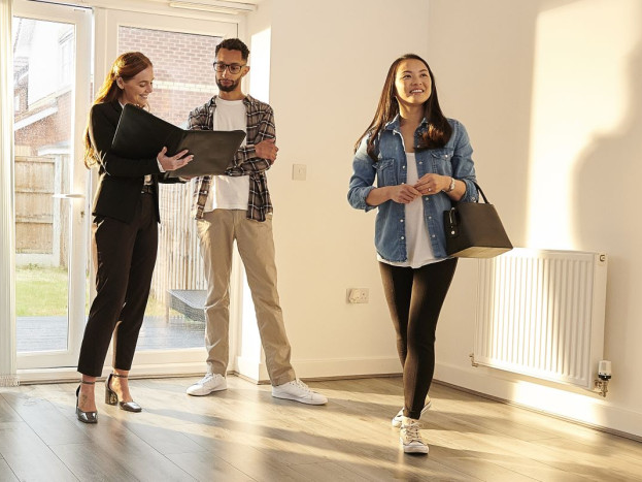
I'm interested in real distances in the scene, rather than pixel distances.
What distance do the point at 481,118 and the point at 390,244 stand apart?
1564 millimetres

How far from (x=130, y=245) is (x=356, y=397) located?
144 centimetres

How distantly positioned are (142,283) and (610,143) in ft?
7.04

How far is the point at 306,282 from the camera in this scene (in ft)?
15.7

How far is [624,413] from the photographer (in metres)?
3.74

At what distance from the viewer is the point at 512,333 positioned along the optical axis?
426 cm

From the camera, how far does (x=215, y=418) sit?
376 cm

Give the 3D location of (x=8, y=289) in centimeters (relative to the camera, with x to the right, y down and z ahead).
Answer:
(-152, 24, 423)

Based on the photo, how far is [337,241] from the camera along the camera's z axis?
4.88 metres

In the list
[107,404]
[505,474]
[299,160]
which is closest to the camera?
[505,474]

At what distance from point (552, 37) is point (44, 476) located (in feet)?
9.80

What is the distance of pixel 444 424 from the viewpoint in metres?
3.82

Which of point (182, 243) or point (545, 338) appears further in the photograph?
point (182, 243)

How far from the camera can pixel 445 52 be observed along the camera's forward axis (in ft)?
16.2

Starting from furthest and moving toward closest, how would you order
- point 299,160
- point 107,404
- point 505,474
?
point 299,160 → point 107,404 → point 505,474

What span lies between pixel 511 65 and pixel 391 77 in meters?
1.25

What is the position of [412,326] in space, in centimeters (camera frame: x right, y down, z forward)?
(35, 33, 330)

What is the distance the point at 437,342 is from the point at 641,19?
6.81 ft

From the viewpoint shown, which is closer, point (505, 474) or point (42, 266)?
point (505, 474)

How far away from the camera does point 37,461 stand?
9.78 ft

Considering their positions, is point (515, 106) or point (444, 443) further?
point (515, 106)

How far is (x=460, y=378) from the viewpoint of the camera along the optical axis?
470 cm

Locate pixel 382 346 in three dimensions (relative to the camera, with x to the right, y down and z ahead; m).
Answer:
(0.36, 0.61, 5.05)
